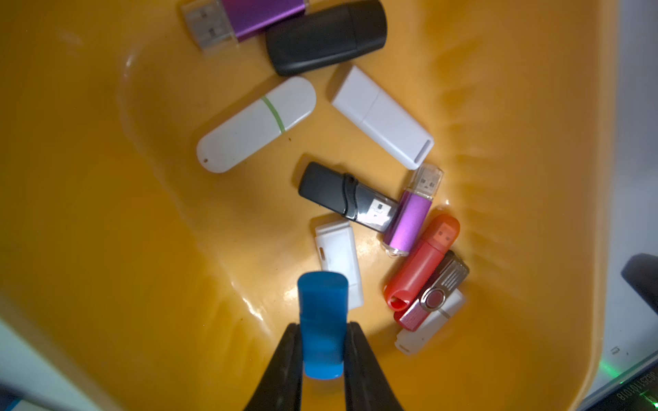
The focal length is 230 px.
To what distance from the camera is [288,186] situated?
11.4 centimetres

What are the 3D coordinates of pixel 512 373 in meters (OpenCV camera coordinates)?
(0.104, 0.089, 0.129)

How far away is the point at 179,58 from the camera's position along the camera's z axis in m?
0.091

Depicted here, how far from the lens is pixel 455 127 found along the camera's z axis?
0.113 meters

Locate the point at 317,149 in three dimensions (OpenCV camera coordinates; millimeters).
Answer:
(-5, -24, 111)

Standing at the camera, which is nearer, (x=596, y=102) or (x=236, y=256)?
(x=596, y=102)

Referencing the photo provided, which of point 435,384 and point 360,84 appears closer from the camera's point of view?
point 360,84

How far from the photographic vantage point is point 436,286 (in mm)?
143

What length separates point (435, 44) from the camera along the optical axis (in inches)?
4.01

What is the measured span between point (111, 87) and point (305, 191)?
3.31 inches

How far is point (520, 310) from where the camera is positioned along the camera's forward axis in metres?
0.126

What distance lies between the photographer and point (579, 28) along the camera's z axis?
0.202 feet

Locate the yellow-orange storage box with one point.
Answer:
(107, 213)

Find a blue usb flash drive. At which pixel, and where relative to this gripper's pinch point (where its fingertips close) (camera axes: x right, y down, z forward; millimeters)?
[323, 302], offset (-1, -19, -18)

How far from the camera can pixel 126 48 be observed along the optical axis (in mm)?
86

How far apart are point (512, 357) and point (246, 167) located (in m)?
0.176

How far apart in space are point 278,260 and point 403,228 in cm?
7.0

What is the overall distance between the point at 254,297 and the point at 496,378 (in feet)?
0.478

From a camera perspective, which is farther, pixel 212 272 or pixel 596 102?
pixel 212 272
